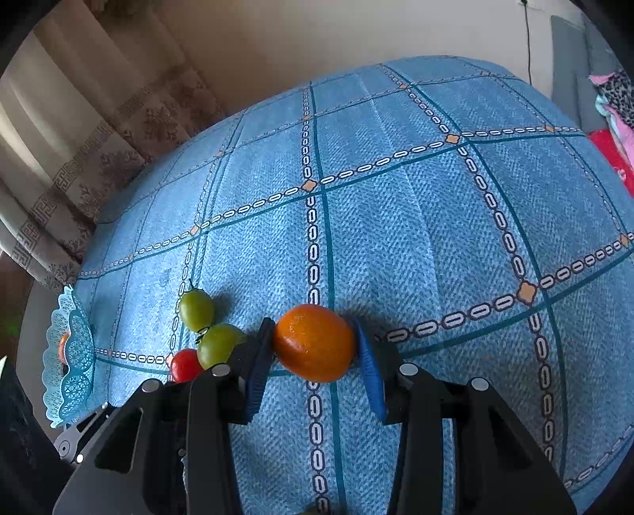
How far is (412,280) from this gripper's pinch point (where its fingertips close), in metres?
0.059

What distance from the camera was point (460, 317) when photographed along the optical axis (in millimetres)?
108

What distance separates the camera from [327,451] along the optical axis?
10.0cm

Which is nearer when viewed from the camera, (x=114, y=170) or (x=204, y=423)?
(x=204, y=423)

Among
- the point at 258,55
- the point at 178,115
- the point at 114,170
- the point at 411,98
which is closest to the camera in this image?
the point at 411,98

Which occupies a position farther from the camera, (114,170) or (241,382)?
(114,170)

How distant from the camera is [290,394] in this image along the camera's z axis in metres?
0.123

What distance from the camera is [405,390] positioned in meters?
0.070

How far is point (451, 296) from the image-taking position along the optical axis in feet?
0.378

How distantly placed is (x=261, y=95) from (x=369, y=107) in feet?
2.842

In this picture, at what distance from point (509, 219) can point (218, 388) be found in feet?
0.569

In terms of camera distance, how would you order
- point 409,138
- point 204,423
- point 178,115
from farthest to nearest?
1. point 178,115
2. point 409,138
3. point 204,423

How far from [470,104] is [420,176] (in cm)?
12.4

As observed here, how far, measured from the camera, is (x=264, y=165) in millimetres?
232

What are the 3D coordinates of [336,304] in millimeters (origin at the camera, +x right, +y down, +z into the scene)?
(12, 24, 140)

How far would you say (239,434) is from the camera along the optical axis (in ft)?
0.391

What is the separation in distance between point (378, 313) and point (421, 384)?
6.1 centimetres

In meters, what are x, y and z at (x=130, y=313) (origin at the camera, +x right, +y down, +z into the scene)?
(-0.202, 0.057, 0.207)

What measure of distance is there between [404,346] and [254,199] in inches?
6.83

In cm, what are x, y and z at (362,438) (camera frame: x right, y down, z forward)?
(2.4, 8.9, 9.8)

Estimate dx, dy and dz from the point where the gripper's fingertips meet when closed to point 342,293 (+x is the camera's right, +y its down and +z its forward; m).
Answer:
(0.015, -0.018, 0.012)

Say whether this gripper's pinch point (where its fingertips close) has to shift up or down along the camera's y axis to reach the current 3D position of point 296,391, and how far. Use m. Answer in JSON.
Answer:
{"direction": "down", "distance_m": 0.036}

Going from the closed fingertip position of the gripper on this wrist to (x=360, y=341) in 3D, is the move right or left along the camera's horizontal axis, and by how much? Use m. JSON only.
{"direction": "right", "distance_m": 0.020}

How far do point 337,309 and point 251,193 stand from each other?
5.58 inches

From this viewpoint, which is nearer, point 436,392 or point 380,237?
point 436,392

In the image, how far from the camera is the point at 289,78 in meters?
0.779

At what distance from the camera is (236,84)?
78.3cm
